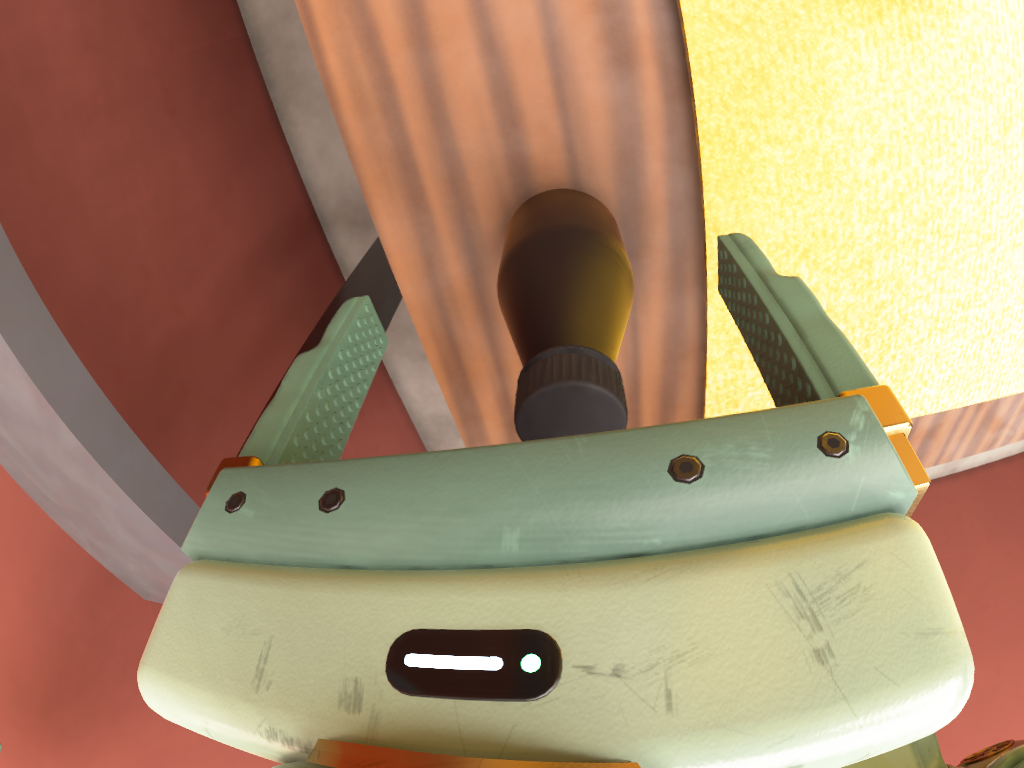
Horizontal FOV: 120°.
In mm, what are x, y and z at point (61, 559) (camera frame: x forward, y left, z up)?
(332, 470, -183)

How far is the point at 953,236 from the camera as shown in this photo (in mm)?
177

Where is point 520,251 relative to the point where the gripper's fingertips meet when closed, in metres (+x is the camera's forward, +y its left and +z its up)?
(0.015, 0.006, 0.016)

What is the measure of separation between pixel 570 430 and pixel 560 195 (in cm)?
11.0

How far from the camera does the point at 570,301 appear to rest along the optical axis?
0.467 feet

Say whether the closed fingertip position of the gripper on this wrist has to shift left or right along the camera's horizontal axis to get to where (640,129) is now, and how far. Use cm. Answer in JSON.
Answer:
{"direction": "right", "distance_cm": 4.5}

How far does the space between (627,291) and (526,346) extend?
1.77 inches

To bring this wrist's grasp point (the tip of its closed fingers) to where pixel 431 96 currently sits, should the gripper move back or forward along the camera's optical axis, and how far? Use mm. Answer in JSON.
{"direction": "forward", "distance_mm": 28}

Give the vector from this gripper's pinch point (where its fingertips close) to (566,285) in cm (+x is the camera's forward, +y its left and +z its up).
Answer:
(-0.3, -0.7, 0.0)

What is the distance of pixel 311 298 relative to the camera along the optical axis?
0.911 m

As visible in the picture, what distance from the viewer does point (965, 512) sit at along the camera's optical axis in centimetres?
123.7

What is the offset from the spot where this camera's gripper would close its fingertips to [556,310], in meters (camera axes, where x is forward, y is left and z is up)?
(-0.008, -0.004, -0.008)

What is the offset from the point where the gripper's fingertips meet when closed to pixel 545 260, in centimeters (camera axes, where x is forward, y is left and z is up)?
(0.5, -0.2, 1.0)

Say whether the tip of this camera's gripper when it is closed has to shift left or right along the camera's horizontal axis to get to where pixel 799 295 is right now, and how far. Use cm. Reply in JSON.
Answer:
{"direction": "right", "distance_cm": 5.8}

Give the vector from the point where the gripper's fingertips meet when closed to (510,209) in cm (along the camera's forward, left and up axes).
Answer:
(6.0, 1.0, 4.8)

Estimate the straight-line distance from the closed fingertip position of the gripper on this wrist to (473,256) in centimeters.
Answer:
8.7

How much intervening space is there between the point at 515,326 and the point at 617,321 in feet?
0.105

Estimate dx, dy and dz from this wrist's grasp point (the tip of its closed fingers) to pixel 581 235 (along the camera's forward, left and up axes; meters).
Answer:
(0.011, -0.015, 0.021)

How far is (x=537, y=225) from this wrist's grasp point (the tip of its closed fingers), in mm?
34

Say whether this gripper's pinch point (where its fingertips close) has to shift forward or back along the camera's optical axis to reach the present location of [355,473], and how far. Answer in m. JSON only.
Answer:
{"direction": "back", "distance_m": 0.078}
